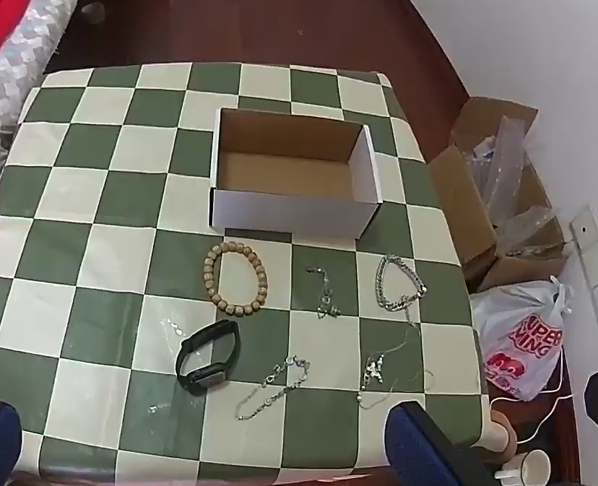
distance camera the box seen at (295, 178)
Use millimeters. Around 553 mm
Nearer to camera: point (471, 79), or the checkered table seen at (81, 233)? The checkered table seen at (81, 233)
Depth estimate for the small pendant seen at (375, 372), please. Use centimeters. Around 44.7 cm
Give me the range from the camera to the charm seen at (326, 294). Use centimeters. Around 48.0 cm
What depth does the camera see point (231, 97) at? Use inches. Around 24.1 in
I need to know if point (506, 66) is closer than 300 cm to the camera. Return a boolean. True
